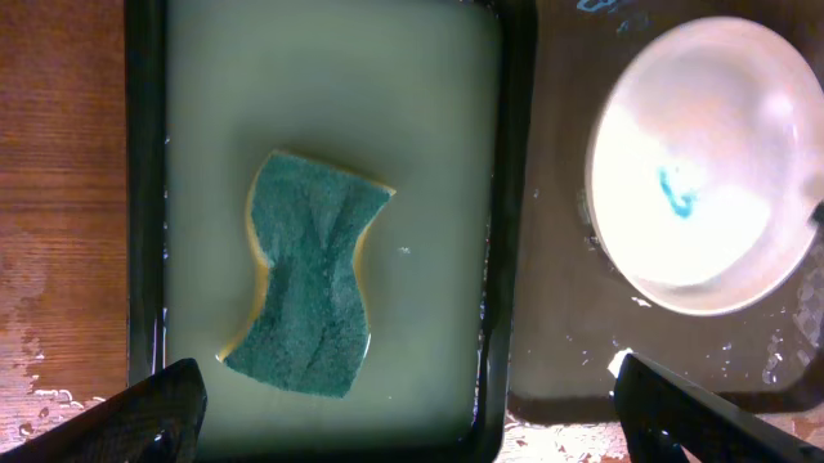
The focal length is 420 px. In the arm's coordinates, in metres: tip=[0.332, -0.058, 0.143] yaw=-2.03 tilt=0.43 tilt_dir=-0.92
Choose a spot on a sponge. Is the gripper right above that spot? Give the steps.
Sponge: pixel (310, 275)
Where the gripper would land: (360, 273)
Gap right in the picture ≈ -0.027 m
Gap up in the picture ≈ 0.002 m
Picture right, in the arm's axes = (cos(yaw), sin(yaw)) = (cos(-2.03), sin(-2.03)) = (-0.443, -0.896)
Picture up, in the arm's axes = (-sin(yaw), cos(yaw)) = (0.896, -0.443)
Move = gap right × picture right + gap up × picture up = -0.027 × (-0.443, -0.896) + 0.002 × (0.896, -0.443) = (0.014, 0.023) m
Goal = tip + move = (0.332, -0.058) + (0.014, 0.023) = (0.346, -0.035) m
Length of the move = √(0.014² + 0.023²) = 0.027 m
Lined up (within 0.02 m)? 0.027 ≥ 0.02, so no
